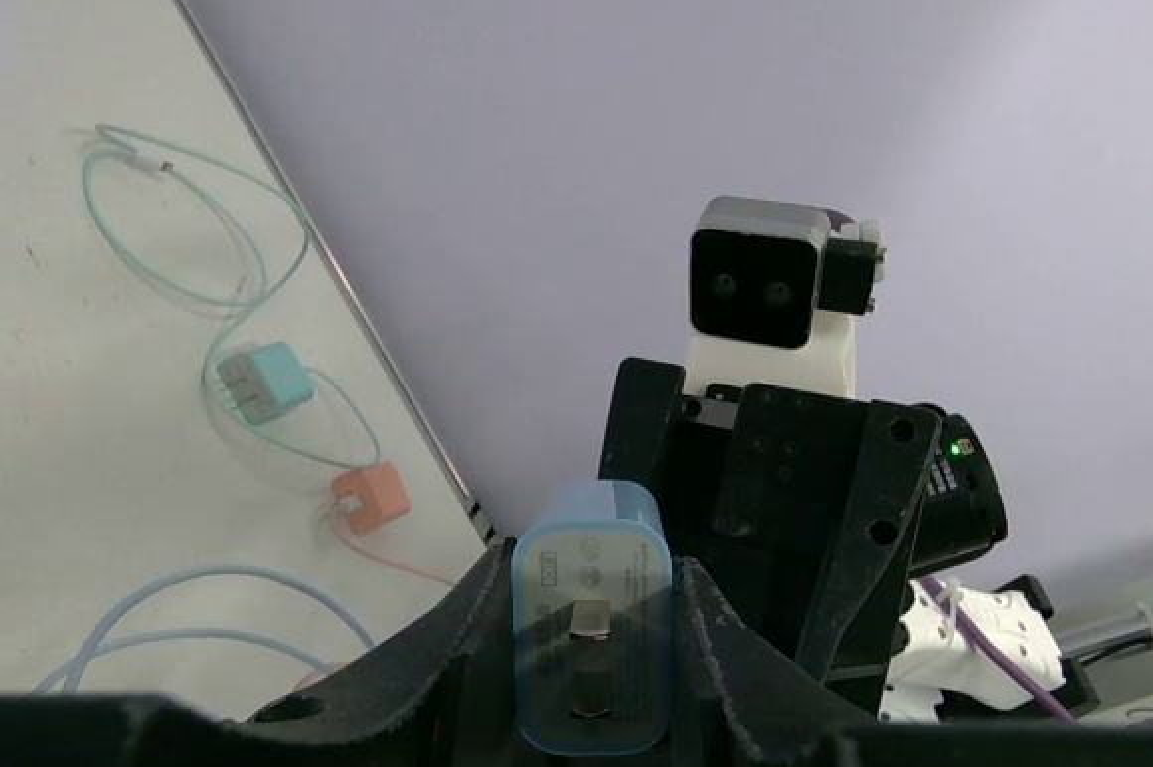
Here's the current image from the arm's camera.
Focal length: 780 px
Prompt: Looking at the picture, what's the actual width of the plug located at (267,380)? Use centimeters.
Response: 5 centimeters

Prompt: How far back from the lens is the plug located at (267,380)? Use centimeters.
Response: 47 centimeters

